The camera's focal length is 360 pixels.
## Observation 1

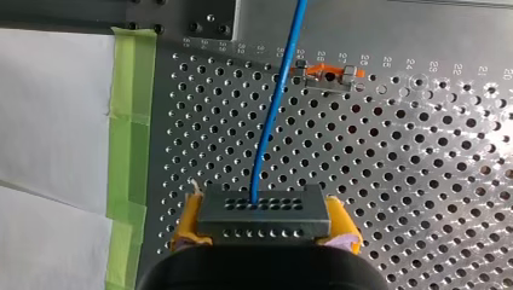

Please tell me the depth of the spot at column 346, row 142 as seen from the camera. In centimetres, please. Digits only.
35.5

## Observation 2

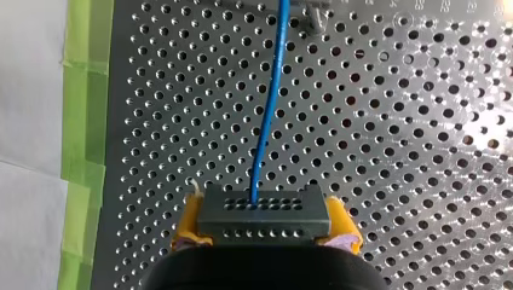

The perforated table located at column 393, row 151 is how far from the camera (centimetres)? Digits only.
32.3

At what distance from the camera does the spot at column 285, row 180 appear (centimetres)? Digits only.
34.4

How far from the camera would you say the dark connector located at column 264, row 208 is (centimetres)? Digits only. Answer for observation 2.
11.5

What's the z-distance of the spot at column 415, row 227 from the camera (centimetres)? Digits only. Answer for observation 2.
32.8

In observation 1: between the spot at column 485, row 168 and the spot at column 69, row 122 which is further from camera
spot at column 69, row 122

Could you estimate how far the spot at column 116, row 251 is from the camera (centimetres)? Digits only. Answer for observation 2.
39.3

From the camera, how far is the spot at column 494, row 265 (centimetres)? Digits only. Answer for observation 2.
32.0

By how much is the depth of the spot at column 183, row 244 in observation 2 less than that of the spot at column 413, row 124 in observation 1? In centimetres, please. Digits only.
22.3

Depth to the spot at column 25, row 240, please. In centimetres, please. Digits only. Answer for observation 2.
42.1

